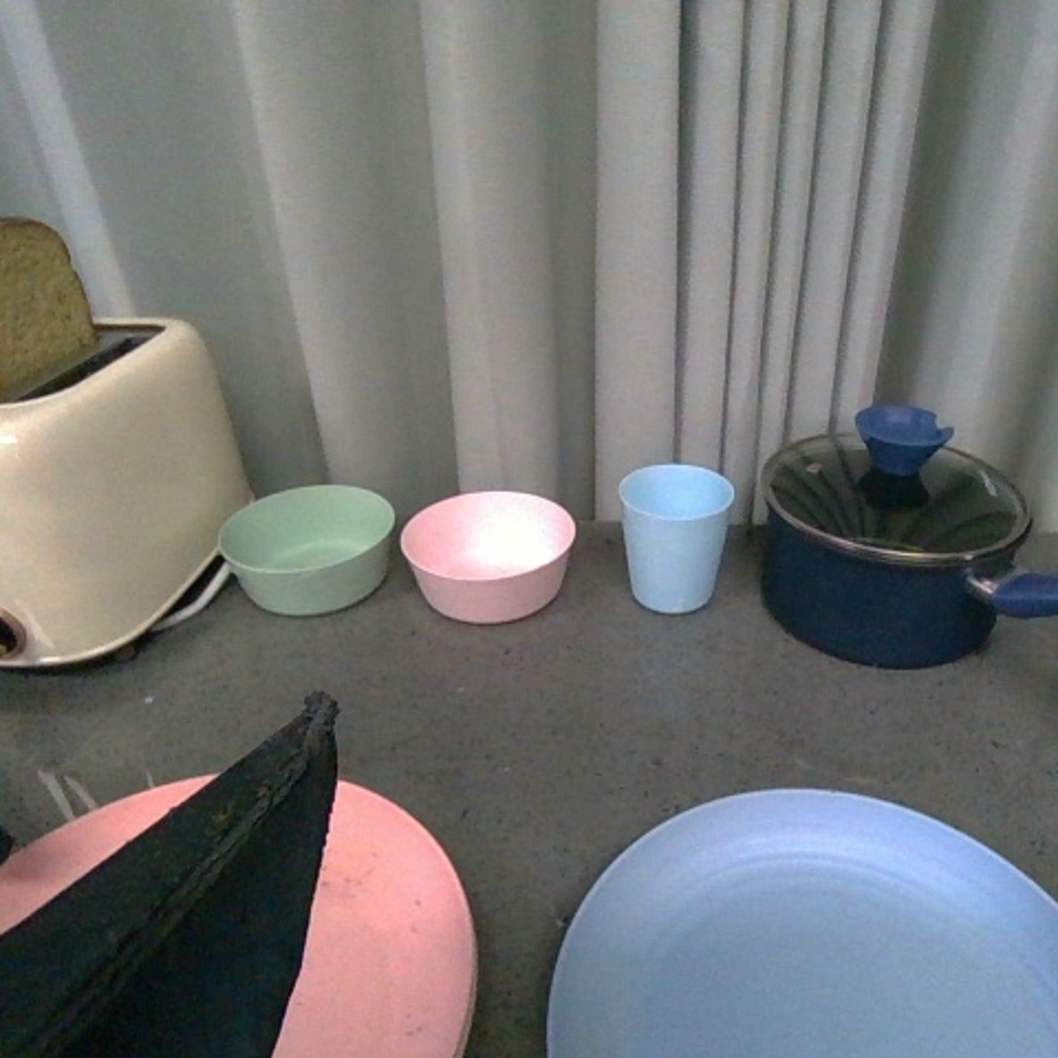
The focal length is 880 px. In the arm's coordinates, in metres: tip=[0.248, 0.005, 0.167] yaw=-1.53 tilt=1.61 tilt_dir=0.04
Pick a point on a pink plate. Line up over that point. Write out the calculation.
Pink plate: pixel (386, 986)
Spot straight below the gripper: below the picture
Gap right in the picture ≈ -0.109 m
Gap up in the picture ≈ 0.147 m
Picture right, in the arm's axes = (cos(yaw), sin(yaw)) = (cos(-1.53), sin(-1.53)) = (0.041, -0.999)
Picture up, in the arm's axes = (-sin(yaw), cos(yaw)) = (0.999, 0.041)
Move = gap right × picture right + gap up × picture up = -0.109 × (0.041, -0.999) + 0.147 × (0.999, 0.041) = (0.142, 0.115) m
New position = tip + move = (0.248, 0.005) + (0.142, 0.115) = (0.390, 0.120) m
Distance to move = √(0.142² + 0.115²) = 0.183 m
Lined up before moving (within 0.02 m)? 0.183 ≥ 0.02, so no
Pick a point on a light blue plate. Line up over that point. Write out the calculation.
Light blue plate: pixel (779, 924)
Spot straight below the gripper: below the picture
Gap right in the picture ≈ 0.054 m
Gap up in the picture ≈ 0.183 m
Picture right, in the arm's axes = (cos(yaw), sin(yaw)) = (cos(-1.53), sin(-1.53)) = (0.041, -0.999)
Picture up, in the arm's axes = (-sin(yaw), cos(yaw)) = (0.999, 0.041)
Move = gap right × picture right + gap up × picture up = 0.054 × (0.041, -0.999) + 0.183 × (0.999, 0.041) = (0.185, -0.046) m
New position = tip + move = (0.248, 0.005) + (0.185, -0.046) = (0.433, -0.041) m
Distance to move = √(0.185² + (-0.046)²) = 0.191 m
Lined up before moving (within 0.02 m)? 0.191 ≥ 0.02, so no
